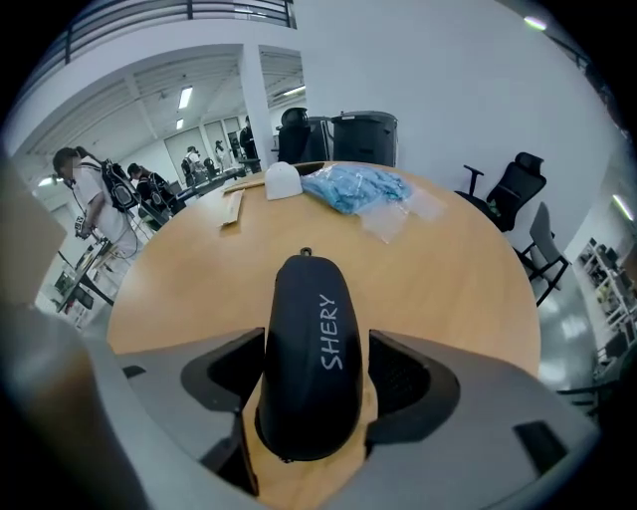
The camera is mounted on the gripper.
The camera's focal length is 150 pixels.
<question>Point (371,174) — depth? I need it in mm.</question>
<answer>approximately 309 mm</answer>
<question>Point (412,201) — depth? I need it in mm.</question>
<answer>approximately 293 mm</answer>
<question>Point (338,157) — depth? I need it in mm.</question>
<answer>approximately 1344 mm</answer>
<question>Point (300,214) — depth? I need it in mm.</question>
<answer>approximately 287 mm</answer>
